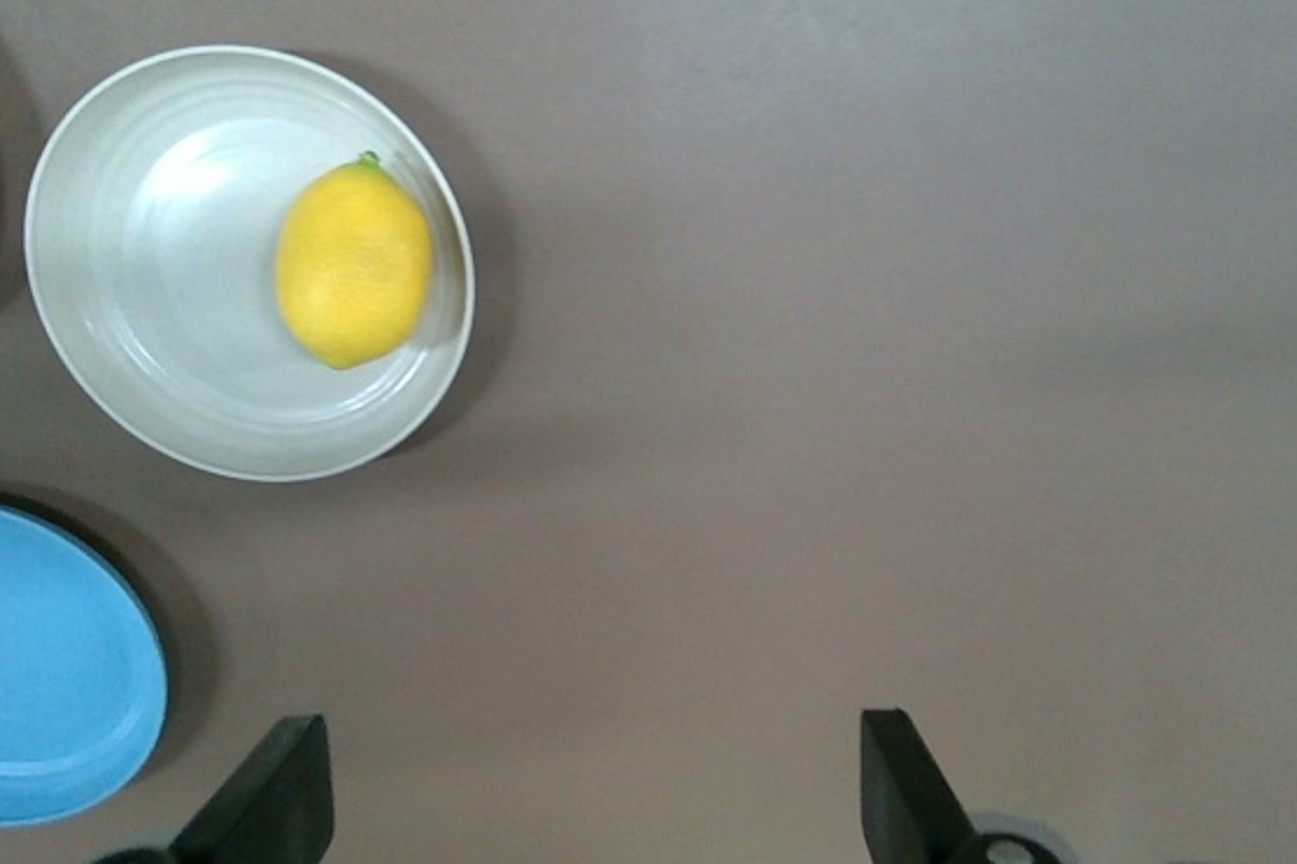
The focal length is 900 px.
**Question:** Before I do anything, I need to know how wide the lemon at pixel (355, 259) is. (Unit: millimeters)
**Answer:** 72 mm

